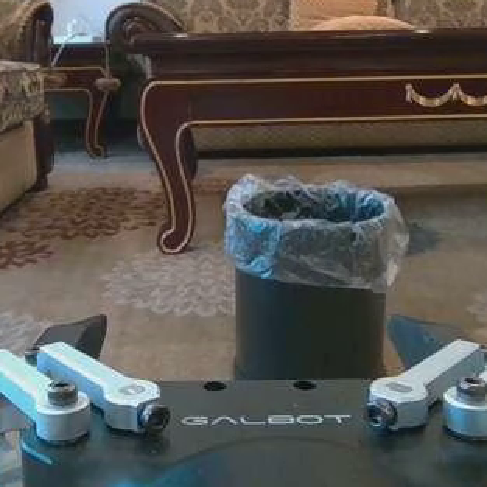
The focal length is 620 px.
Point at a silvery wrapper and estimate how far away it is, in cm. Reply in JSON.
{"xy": [338, 234], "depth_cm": 76.7}
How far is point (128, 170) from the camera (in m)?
2.492
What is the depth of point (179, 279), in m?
1.316
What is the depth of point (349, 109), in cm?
142.1
